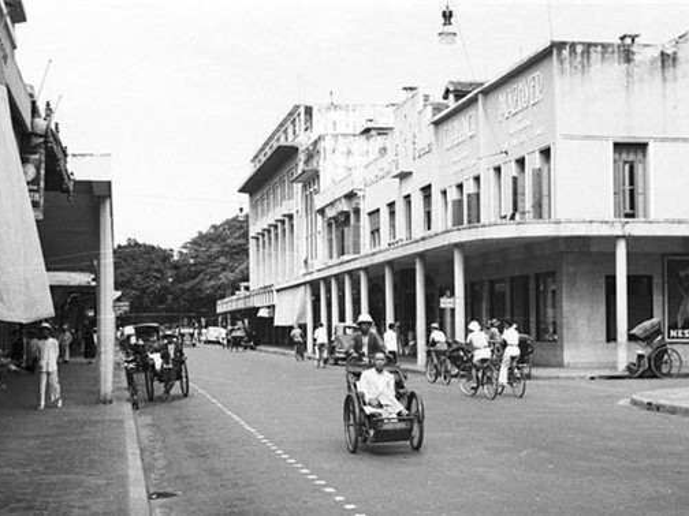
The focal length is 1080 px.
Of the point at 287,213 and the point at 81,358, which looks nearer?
the point at 81,358

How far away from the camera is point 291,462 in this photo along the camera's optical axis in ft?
41.4

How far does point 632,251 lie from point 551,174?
132 inches

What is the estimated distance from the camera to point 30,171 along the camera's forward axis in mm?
16795

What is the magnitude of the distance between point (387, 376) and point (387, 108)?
61033 mm

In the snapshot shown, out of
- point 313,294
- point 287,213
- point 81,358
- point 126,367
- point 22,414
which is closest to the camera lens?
point 22,414

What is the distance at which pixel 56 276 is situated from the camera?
3552cm

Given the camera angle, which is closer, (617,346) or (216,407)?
(216,407)

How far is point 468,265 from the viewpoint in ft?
134

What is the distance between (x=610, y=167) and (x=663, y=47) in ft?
13.2

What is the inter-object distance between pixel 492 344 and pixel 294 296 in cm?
3557

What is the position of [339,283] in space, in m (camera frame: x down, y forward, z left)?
(1.31, 56.00, 0.25)

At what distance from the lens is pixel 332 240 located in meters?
60.7

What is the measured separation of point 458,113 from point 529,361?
12839 mm

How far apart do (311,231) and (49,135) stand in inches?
1957

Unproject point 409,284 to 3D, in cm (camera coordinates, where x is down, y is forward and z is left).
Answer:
(121, 4921, -296)

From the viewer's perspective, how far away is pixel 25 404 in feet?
72.0

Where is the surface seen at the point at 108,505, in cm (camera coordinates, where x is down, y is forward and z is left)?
(221, 970, 210)

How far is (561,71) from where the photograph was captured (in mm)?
32069

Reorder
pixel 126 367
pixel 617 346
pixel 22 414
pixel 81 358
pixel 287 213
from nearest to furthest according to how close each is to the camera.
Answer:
pixel 22 414, pixel 126 367, pixel 617 346, pixel 81 358, pixel 287 213

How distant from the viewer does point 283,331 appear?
74536 mm

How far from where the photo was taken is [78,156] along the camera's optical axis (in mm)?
21749
